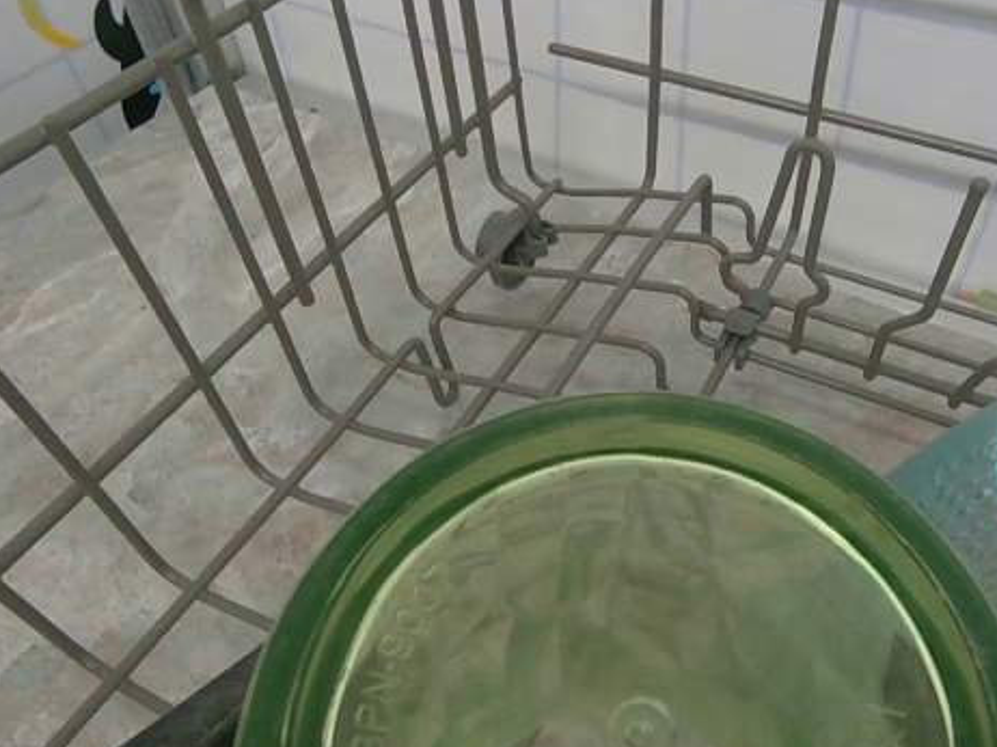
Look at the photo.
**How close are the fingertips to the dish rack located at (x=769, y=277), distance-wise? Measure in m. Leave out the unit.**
0.246

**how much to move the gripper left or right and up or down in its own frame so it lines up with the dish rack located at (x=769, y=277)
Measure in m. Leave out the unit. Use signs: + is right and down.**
[0.055, 0.041]

